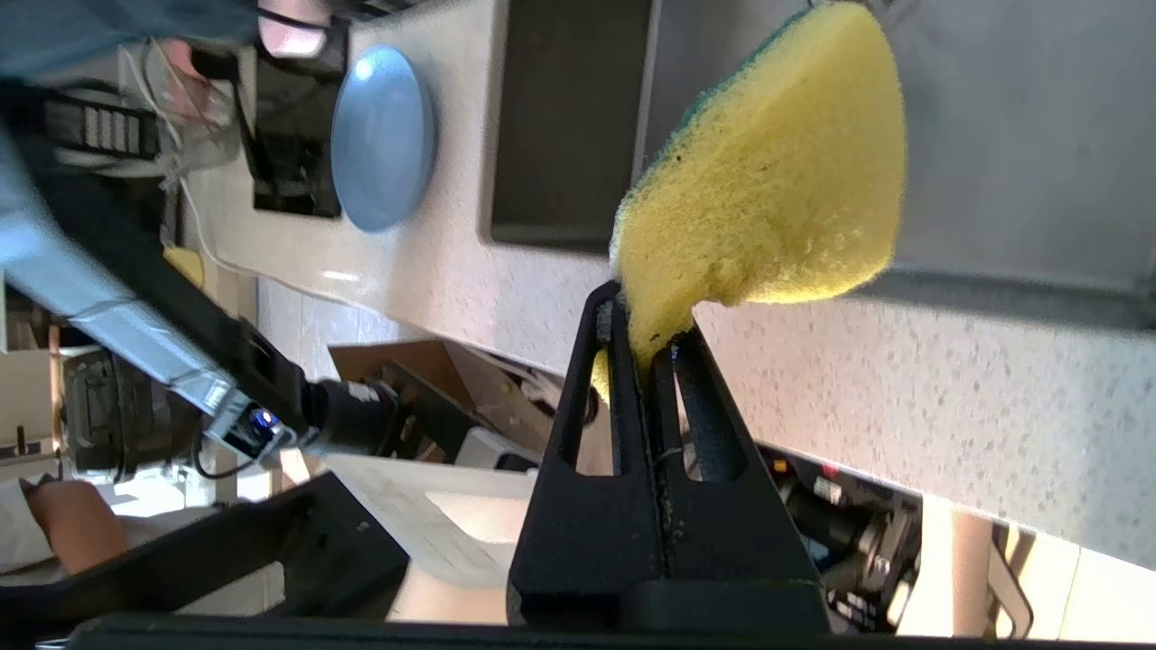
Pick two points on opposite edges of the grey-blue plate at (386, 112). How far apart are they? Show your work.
Actual size ≈ 19.7 cm
Edges: (372, 233), (395, 47)
Size in the image = √((395 - 372)² + (233 - 47)²) = 187 px
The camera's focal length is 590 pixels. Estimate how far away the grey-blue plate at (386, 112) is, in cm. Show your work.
Depth = focal length · actual size / size in the image = 590 · 19.7 / 187 = 62.2 cm
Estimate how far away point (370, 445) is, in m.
0.645
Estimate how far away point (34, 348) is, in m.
1.134
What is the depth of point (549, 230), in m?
0.627
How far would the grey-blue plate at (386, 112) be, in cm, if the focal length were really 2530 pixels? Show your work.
Depth = focal length · actual size / size in the image = 2530 · 19.7 / 187 = 266.5 cm
